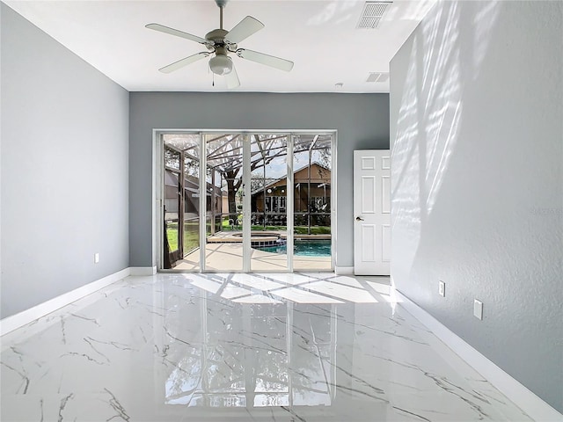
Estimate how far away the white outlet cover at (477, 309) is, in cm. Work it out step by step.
Endpoints: (478, 300), (478, 319)
True span ≈ 12.2 cm
Span in the image = 319 - 300 = 19 px
Focal length ≈ 340 px
Distance from the camera = focal length · true span / span in the image = 340 · 12.2 / 19 = 218.3 cm
